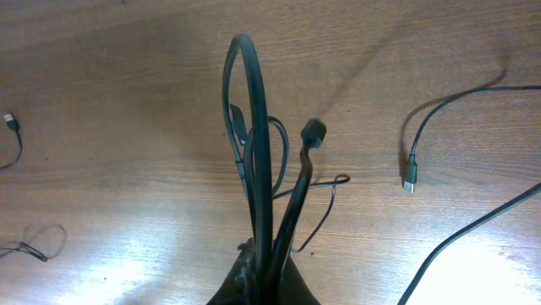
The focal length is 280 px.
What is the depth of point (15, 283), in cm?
57.7
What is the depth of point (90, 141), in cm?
49.2
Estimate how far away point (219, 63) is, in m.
0.410
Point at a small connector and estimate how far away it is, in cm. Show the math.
Location: (410, 176)
Opposite edges: (408, 191), (412, 154)
Size in the image = √((412 − 408)² + (191 − 154)²) = 37 px
Real size ≈ 4.7 cm
Distance = focal length × real size / size in the image = 280 × 4.7 / 37 = 35.6 cm
